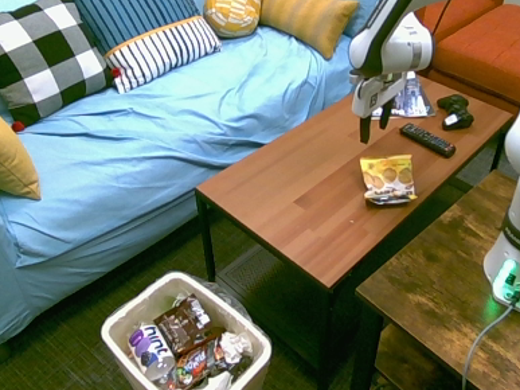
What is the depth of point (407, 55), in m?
1.07
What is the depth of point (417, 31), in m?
1.08
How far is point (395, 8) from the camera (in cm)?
95.5
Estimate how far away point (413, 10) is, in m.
0.95
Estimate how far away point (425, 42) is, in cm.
107.9
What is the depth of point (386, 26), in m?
0.98
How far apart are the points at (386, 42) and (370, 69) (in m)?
0.07
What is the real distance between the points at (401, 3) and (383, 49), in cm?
11.4
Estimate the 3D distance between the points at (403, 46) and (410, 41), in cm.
2.0
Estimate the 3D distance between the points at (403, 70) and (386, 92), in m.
0.16
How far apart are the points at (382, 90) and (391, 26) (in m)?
0.28
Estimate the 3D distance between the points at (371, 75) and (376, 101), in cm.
17.1
